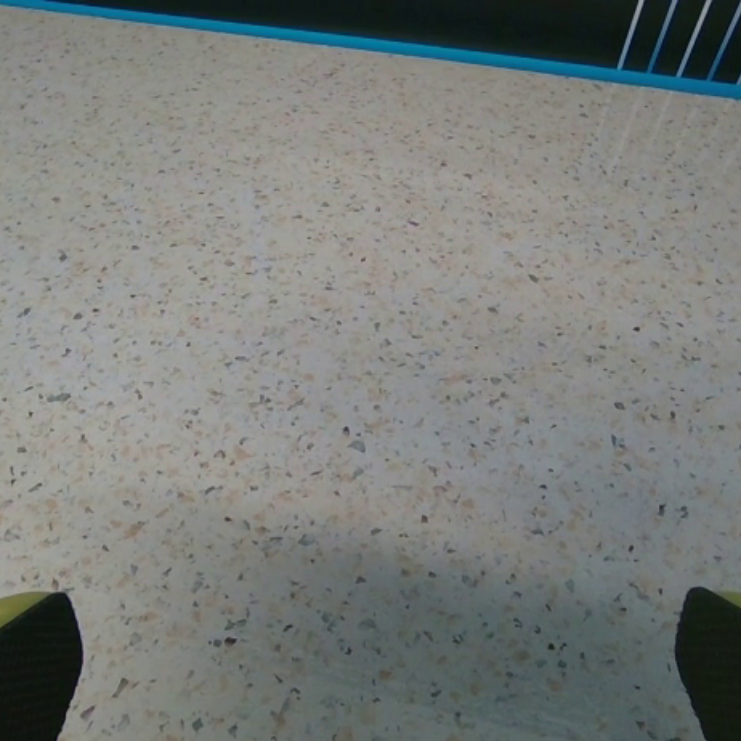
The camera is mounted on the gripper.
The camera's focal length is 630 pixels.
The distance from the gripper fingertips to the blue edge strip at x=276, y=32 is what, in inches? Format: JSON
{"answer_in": 16.2}
